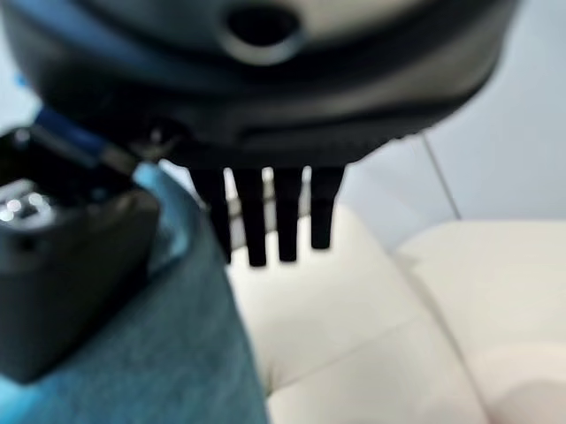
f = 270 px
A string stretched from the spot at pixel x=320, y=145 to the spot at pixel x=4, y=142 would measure 0.06m.
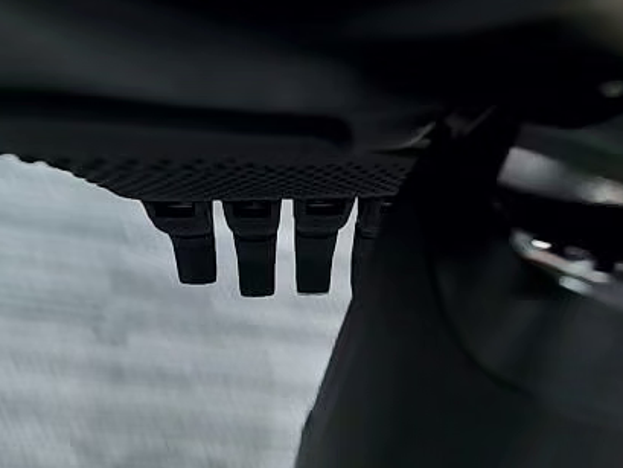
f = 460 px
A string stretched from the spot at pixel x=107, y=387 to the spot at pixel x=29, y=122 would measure 0.60m.
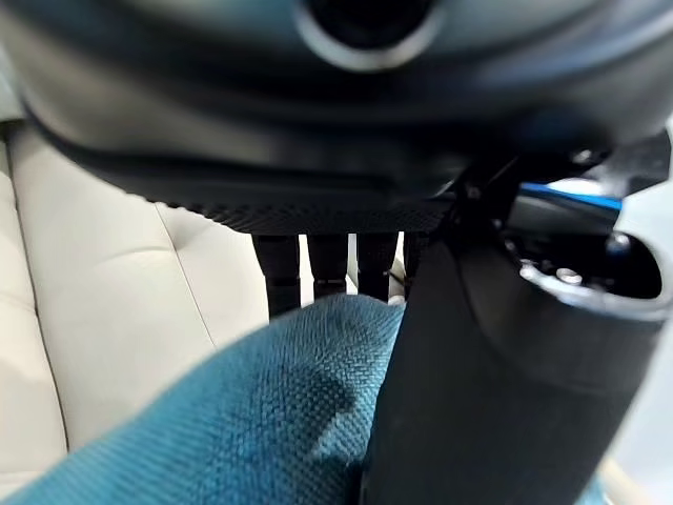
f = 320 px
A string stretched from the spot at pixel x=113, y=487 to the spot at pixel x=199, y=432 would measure 0.02m.
